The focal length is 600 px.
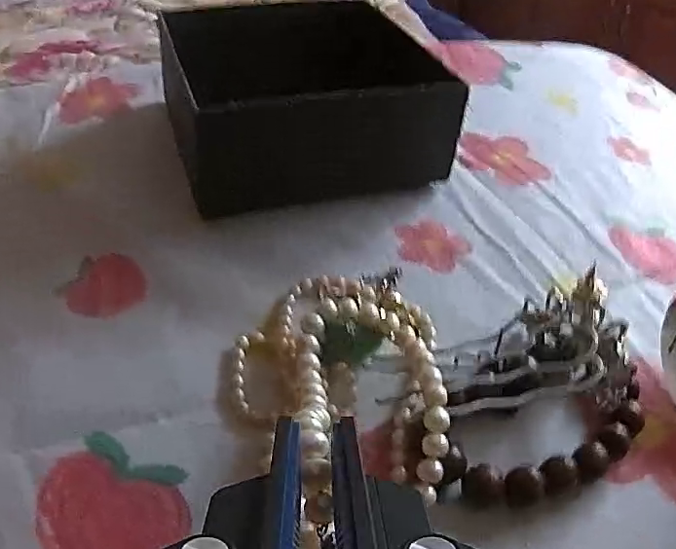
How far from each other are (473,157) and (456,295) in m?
0.115

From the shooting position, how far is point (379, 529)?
8.3cm

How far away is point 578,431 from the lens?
7.89 inches

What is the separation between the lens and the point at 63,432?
0.179 metres

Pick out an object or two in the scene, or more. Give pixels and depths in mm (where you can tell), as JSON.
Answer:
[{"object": "pearls", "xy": [319, 365]}, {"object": "box", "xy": [319, 141], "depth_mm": 255}]

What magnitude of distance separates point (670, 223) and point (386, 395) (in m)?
0.216

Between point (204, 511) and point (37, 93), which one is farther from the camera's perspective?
point (37, 93)

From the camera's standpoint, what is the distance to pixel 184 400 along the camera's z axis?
19.4 centimetres

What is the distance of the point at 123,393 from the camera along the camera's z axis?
193 mm

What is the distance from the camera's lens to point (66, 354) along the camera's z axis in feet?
0.662

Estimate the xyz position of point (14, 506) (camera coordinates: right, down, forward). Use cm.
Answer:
(-10.0, 7.2, 15.6)

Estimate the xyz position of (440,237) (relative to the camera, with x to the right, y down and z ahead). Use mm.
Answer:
(47, -17, 272)

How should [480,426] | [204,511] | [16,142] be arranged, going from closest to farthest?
[204,511]
[480,426]
[16,142]

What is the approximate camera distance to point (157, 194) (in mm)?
275

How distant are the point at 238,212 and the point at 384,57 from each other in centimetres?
13.3

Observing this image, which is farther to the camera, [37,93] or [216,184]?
[37,93]

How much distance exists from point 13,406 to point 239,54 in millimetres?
237

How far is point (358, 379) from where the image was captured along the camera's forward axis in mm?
207
